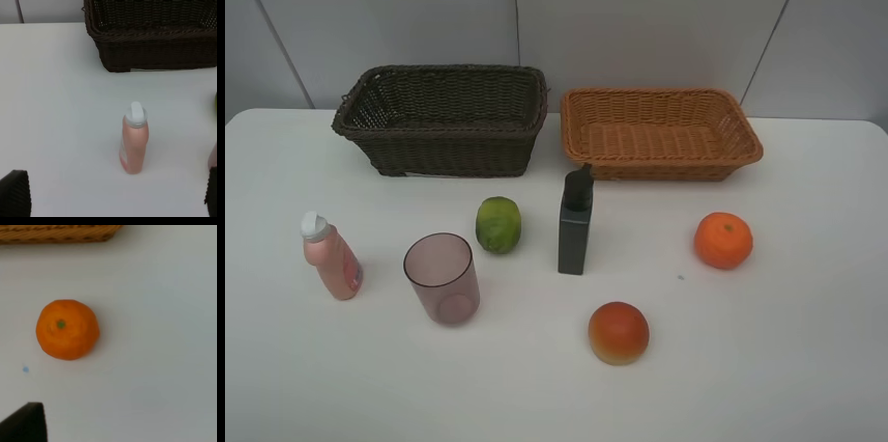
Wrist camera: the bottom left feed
To be in line with the orange mandarin near 67,330, the fingertips should slide ninety-two millimetres left.
In the pointing direction, the distance still to close between the jaws and the orange-tan basket near 53,233 is two hundred seventy-nine millimetres.
From the hand's current position, the orange-tan basket near 53,233 is to the left.
To bring the jaws onto the orange-tan basket near 53,233 vertically in the wrist view, the gripper should travel sixty-one millimetres up.
The forward offset of the orange mandarin near 67,330 from the gripper's fingertips along the tool axis is two hundred sixteen millimetres.
